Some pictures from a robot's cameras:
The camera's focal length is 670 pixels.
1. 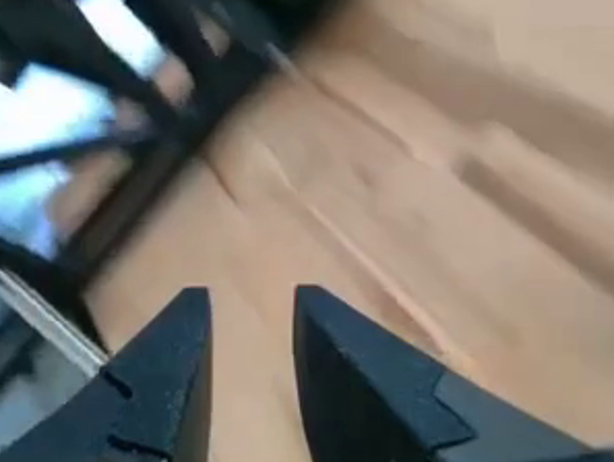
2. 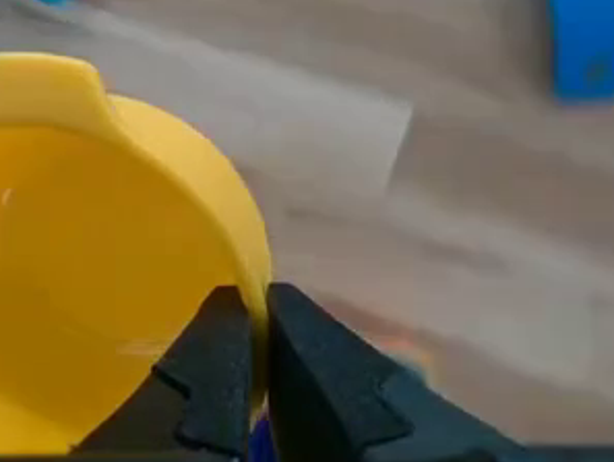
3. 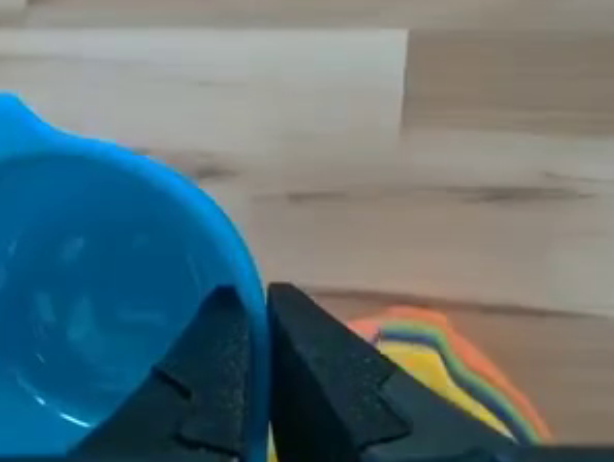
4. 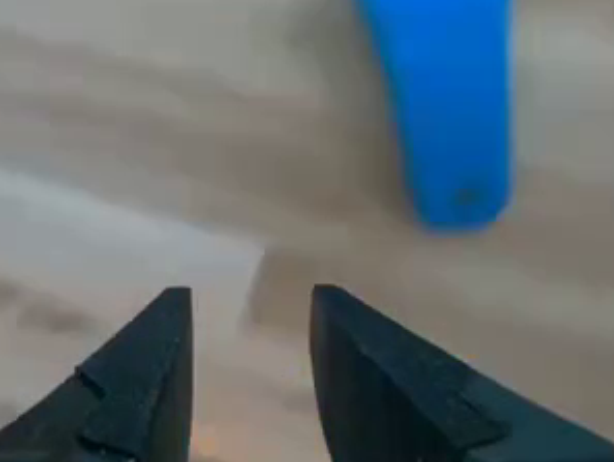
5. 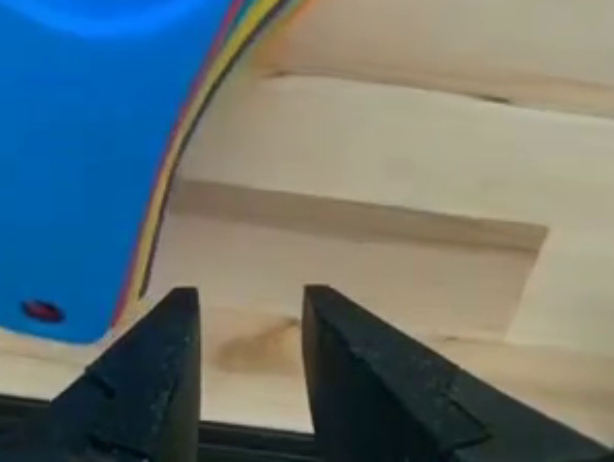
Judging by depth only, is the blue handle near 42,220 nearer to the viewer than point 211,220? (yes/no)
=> Yes
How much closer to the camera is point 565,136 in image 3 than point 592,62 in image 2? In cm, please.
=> 5.8
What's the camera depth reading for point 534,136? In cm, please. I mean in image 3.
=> 22.7
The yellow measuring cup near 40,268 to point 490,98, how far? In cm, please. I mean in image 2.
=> 21.8
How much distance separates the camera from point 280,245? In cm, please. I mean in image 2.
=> 29.9
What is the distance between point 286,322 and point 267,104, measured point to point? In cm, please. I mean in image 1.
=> 21.3
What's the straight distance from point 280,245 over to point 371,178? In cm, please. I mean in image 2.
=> 4.9
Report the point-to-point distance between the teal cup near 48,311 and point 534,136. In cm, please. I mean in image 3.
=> 16.5
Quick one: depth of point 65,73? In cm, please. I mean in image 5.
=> 10.4
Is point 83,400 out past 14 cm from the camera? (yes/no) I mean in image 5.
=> No
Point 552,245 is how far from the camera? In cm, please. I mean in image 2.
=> 29.9
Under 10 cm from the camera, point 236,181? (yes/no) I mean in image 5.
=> No
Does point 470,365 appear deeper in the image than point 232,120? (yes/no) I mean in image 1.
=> No
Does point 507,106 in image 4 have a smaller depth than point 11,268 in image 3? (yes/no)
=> No
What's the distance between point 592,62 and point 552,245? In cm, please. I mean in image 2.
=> 7.5
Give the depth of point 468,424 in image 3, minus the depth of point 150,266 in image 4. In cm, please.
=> -18.5
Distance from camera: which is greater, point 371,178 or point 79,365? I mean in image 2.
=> point 371,178
